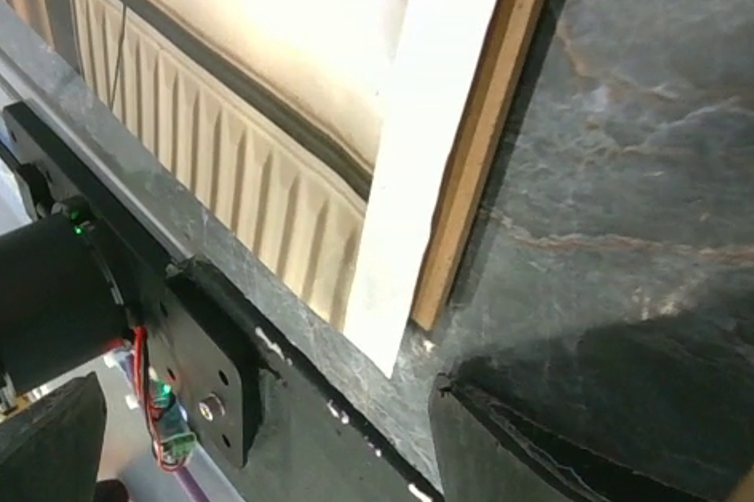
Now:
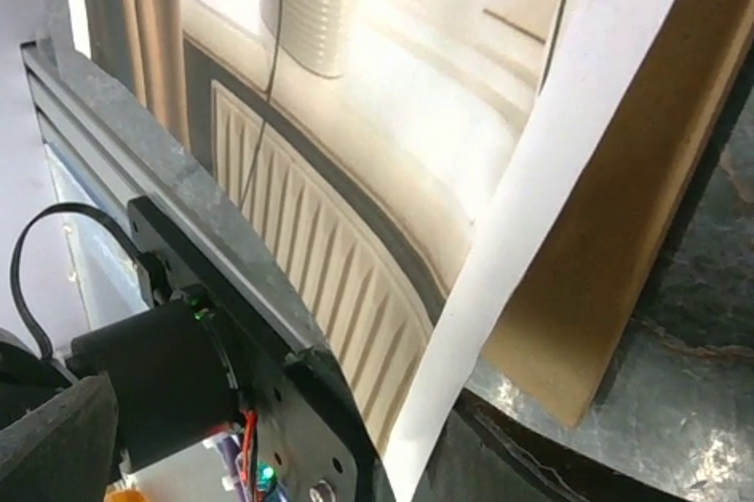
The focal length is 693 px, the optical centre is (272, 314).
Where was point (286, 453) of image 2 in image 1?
[178, 368]
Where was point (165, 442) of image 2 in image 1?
[54, 361]
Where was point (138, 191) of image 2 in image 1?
[14, 96]
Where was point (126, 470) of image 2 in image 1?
[10, 394]
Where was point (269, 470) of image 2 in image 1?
[167, 386]
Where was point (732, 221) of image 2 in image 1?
[570, 98]
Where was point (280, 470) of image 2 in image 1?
[174, 386]
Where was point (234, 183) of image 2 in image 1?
[100, 77]
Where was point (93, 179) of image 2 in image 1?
out of view
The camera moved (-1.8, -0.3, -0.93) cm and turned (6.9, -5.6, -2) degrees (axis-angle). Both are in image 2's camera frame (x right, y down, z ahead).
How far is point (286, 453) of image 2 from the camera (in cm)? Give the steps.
In image 1: (178, 368)
Lens distortion: small
Corrected for the turn = (178, 368) rotated by (-6.9, 5.6, 2) degrees = (242, 450)
Shift in x = 242 - 286 = -44 px
Pixels from centre = 242 - 272 = -30 px
Depth = (focal length × move right - pixels from centre × move ahead) / shift = (693 × (-1.8) - (-30) × (-0.93)) / (-44) = (-1247.4 - 27.9) / (-44) = -1275.3 / (-44) = 29.0 cm
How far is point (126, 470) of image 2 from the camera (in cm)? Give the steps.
In image 1: (10, 394)
Lens distortion: small
Corrected for the turn = (10, 394) rotated by (-6.9, 5.6, 2) degrees = (76, 468)
Shift in x = 76 - 126 = -50 px
Pixels from centre = 76 - 272 = -196 px
Depth = (focal length × move right - pixels from centre × move ahead) / shift = (693 × (-1.8) - (-196) × (-0.93)) / (-50) = (-1247.4 - 182.28) / (-50) = -1429.68 / (-50) = 28.6 cm
